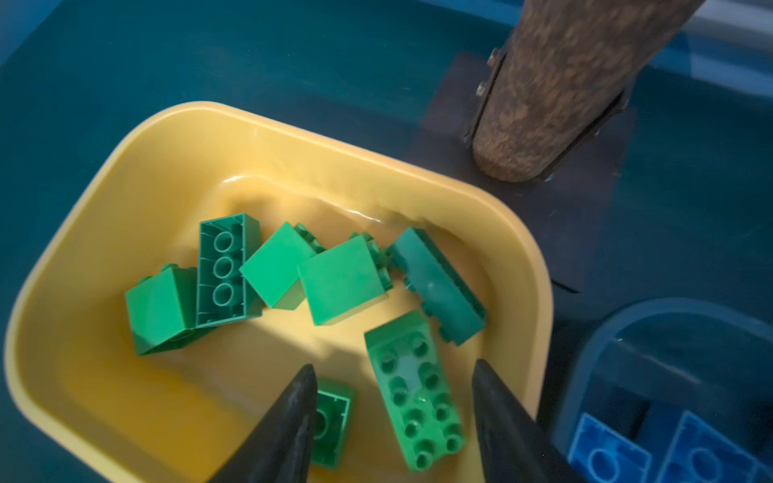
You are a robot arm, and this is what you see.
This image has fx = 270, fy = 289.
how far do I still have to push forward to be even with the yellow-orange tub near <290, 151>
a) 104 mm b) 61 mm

a) 104 mm

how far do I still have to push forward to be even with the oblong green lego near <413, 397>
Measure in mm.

14 mm

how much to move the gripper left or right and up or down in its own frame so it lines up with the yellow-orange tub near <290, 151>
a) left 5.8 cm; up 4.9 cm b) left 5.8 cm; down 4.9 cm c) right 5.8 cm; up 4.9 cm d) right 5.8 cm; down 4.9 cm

a) left 5.8 cm; up 4.9 cm

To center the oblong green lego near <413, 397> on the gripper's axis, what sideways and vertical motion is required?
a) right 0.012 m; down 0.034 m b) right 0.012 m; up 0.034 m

a) right 0.012 m; down 0.034 m

